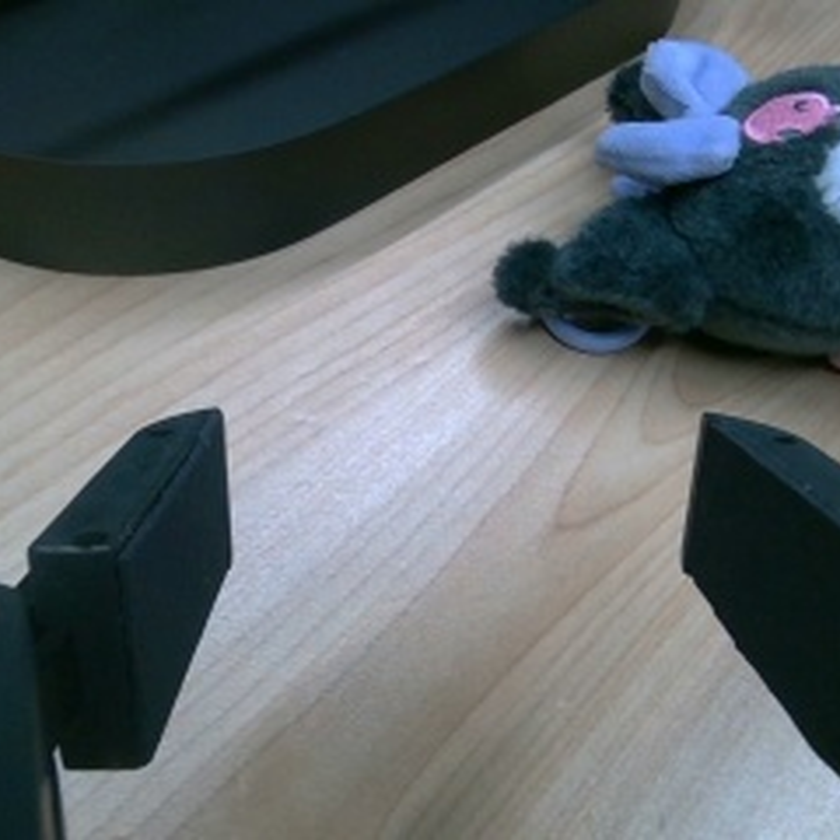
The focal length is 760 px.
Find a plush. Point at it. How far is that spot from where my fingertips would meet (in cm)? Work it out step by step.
Where the fingertips would meet: pixel (450, 471), depth: about 11.4 cm
Plush: pixel (789, 222), depth: about 14.4 cm
Forward = object depth - fingertip depth = 14.4 - 11.4 = 3.0 cm
Right of the fingertips: about 6.8 cm
Down from the fingertips: about -4.5 cm
Total distance = sqrt(forward^2 + right^2 + down^2) = sqrt(3.0^2 + 6.8^2 + (-4.5)^2) = 8.7 cm
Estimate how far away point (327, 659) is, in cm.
12.9
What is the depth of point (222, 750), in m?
0.12
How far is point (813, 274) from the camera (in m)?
0.14
